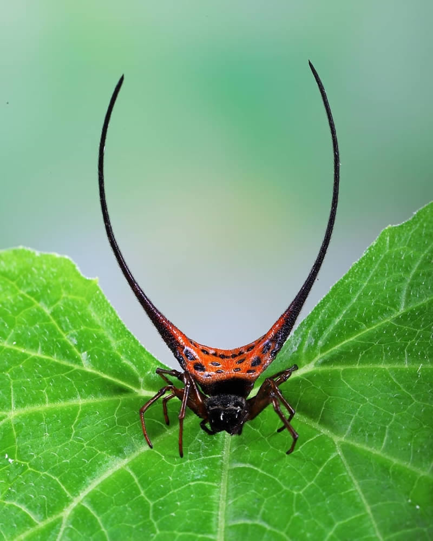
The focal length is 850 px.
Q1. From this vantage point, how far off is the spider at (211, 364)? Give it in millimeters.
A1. 71 mm

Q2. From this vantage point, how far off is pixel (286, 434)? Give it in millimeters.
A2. 69 mm

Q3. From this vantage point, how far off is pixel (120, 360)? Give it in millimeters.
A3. 75 mm

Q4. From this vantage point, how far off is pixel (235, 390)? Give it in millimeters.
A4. 71 mm

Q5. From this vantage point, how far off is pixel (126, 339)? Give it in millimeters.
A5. 75 mm

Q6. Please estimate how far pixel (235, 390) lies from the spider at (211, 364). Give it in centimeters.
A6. 0.3 cm

